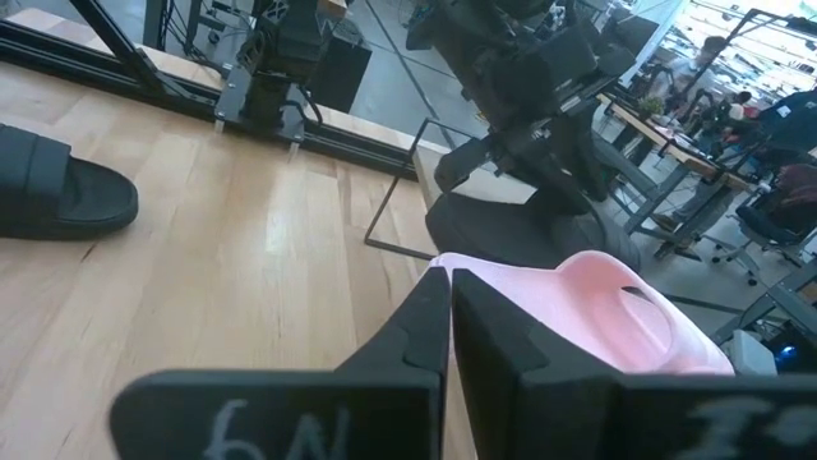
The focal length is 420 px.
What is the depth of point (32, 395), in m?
0.259
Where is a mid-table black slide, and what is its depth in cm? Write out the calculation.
Position in the image: (69, 199)
Edge pixels: (68, 146), (68, 239)
Size in the image = 239 − 146 = 93 px
Real size ≈ 8.2 cm
Distance = focal length × real size / size in the image = 420 × 8.2 / 93 = 37.0 cm
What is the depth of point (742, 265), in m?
3.654
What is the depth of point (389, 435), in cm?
3.6
